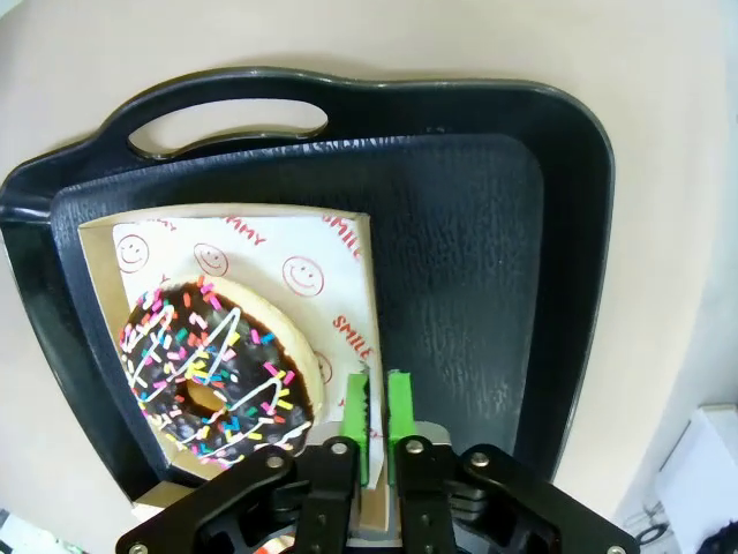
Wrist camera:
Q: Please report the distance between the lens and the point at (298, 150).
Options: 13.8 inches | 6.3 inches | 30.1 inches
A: 6.3 inches
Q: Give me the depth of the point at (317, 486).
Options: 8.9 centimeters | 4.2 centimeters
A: 8.9 centimeters
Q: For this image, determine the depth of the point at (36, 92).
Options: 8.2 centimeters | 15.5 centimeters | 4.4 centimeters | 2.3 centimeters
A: 15.5 centimeters
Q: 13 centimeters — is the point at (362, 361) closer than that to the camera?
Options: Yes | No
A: No
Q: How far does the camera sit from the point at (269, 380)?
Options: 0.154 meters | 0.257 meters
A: 0.154 meters
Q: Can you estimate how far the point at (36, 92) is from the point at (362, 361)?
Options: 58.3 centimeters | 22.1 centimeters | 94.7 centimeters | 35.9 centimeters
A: 22.1 centimeters
